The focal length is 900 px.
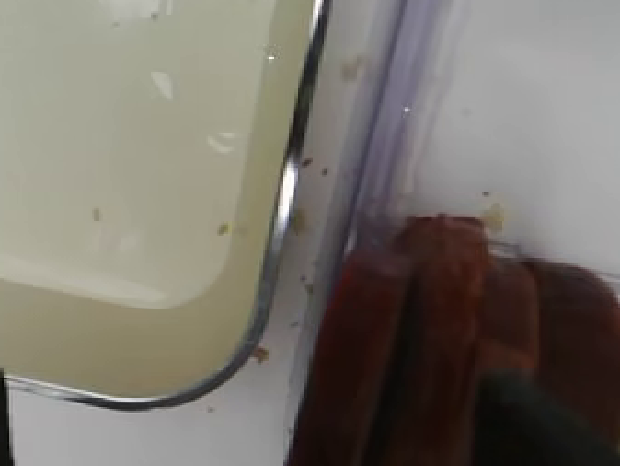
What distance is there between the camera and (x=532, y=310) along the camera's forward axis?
152 millimetres

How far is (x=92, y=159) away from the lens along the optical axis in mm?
189

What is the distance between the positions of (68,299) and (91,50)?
5.8cm

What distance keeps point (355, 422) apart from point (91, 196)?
0.085 meters

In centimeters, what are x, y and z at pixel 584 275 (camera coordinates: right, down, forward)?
(5.0, 0.8, 17.0)

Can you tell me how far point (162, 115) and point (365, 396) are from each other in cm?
7.8

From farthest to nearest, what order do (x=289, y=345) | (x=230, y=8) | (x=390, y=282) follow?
(x=289, y=345) > (x=230, y=8) > (x=390, y=282)

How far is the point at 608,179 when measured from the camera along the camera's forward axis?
0.187 meters

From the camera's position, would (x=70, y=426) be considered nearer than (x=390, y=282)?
No

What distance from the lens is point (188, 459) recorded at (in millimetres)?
222

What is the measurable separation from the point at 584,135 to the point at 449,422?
0.073m

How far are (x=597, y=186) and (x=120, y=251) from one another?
102 mm

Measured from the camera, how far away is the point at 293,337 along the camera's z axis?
207 mm

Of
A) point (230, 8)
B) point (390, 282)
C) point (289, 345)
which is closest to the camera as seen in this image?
point (390, 282)

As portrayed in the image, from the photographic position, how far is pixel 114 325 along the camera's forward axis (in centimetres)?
19.9

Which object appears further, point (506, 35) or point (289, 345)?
point (289, 345)

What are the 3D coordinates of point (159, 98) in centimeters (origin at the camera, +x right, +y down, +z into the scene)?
(-3.1, -2.8, 18.3)

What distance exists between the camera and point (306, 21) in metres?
0.175

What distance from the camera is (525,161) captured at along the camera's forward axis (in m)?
0.186

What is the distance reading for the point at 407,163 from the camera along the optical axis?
188 mm

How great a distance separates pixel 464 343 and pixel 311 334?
0.067m

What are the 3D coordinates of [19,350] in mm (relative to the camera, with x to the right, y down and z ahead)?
(-62, 25, 190)
